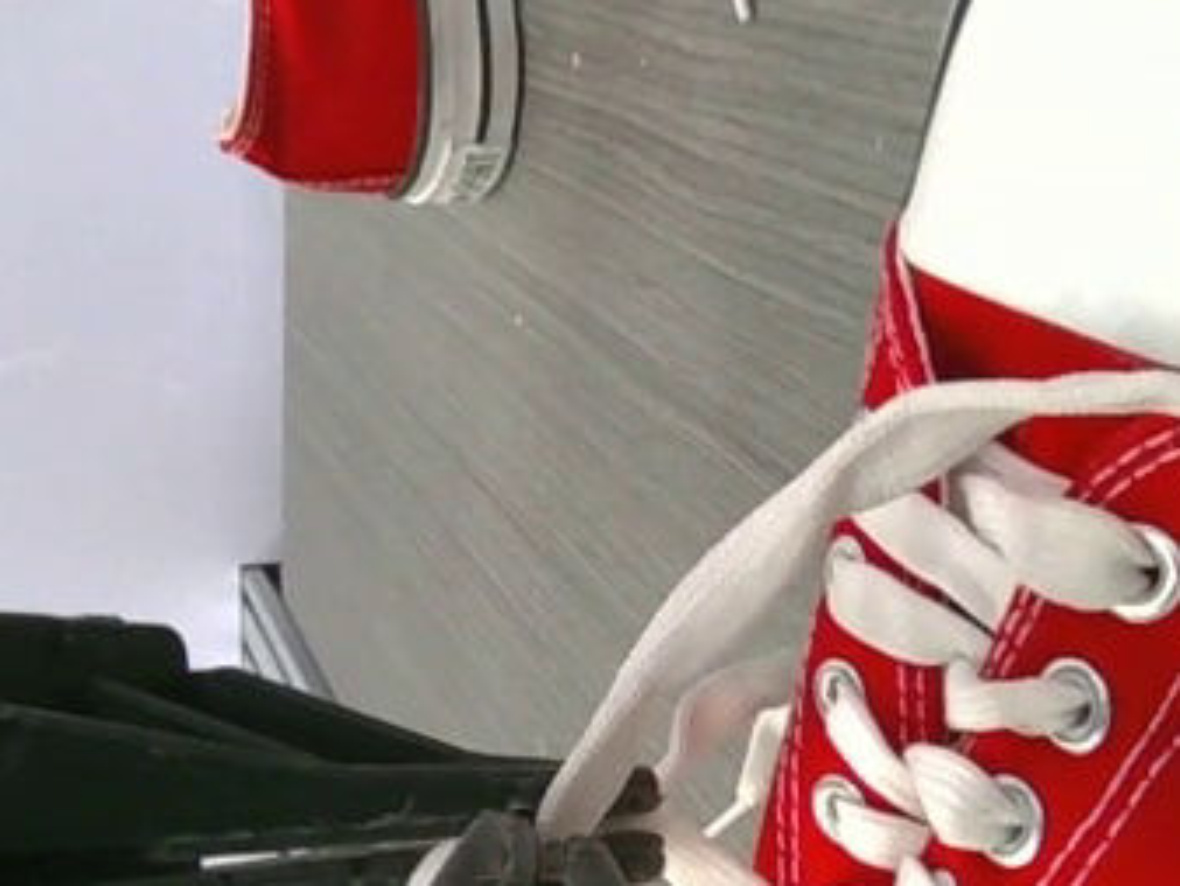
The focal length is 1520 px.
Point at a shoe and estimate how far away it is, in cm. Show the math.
Position in the image: (376, 106)
Opposite edges: (249, 1), (511, 20)
Apparent span = √((511 - 249)² + (20 - 1)²) = 263 px
Actual span ≈ 6.4 cm
Distance = focal length × actual span / apparent span = 1520 × 6.4 / 263 = 37.0 cm
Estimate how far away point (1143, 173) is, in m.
0.14
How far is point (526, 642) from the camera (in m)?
0.43
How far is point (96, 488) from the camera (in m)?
0.73
